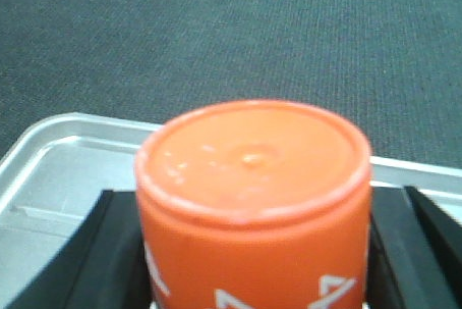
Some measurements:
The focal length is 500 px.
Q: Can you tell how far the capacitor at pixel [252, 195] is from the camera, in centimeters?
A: 7.7 cm
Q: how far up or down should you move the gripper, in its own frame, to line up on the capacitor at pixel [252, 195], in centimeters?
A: up by 2.8 cm
